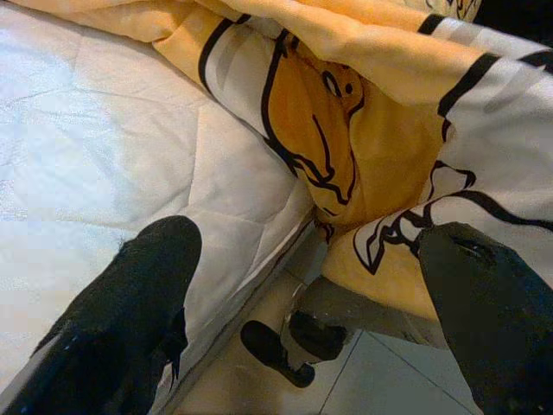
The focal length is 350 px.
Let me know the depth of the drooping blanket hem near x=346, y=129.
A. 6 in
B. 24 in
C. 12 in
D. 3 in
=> C
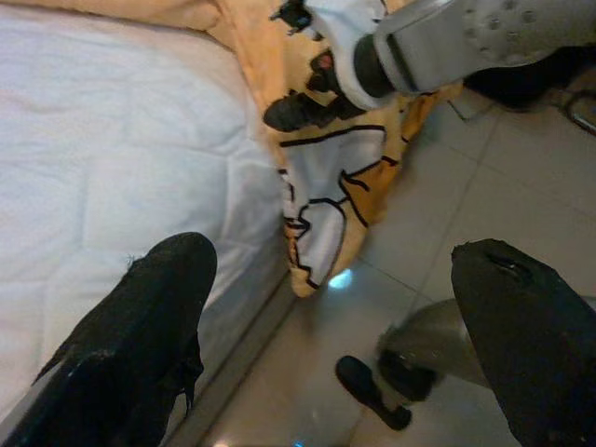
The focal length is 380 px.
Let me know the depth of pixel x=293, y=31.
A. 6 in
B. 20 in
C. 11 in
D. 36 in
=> C
